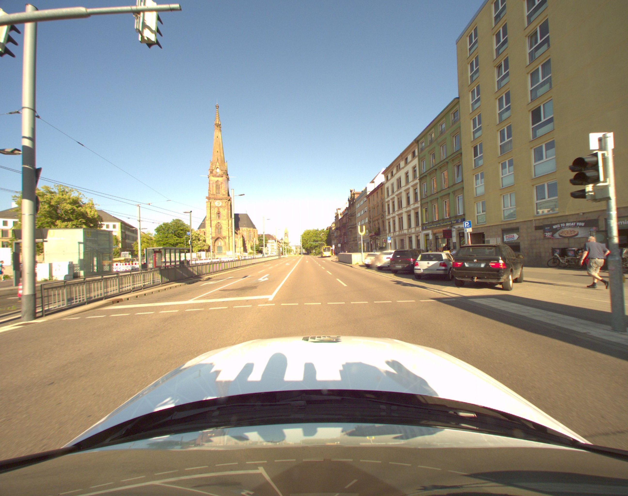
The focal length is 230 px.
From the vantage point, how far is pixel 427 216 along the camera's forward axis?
3283 cm

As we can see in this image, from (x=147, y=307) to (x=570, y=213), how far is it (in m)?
22.7

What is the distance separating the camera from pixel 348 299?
7498 millimetres

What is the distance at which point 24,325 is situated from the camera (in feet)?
20.2

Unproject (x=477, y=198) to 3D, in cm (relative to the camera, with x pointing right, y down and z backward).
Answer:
(1514, -452, -2240)

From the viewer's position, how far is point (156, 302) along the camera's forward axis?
28.4 feet

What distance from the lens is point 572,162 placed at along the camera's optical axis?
4.47m

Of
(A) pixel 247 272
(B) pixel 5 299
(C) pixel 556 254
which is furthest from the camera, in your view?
(A) pixel 247 272

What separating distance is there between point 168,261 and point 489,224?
1697 inches

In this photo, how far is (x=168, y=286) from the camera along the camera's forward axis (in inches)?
498

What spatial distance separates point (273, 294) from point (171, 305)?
328 centimetres

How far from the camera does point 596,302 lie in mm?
6375

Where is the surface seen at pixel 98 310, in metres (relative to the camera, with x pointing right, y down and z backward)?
(-7.25, 2.07, -7.73)

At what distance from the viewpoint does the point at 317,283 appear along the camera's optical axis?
11552mm

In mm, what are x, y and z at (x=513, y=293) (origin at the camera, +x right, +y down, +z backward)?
(6666, 1568, -8020)

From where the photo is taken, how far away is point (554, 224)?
616 inches

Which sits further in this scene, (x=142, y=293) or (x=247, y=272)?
(x=247, y=272)

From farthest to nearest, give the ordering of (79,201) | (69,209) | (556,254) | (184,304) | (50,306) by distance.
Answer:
(79,201) → (69,209) → (556,254) → (50,306) → (184,304)

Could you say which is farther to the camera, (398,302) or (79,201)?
(79,201)

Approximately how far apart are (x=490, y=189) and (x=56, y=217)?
282 feet

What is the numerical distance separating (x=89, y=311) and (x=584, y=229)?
2432 centimetres

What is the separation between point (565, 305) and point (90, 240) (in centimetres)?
3006

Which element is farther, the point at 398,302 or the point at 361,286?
the point at 361,286
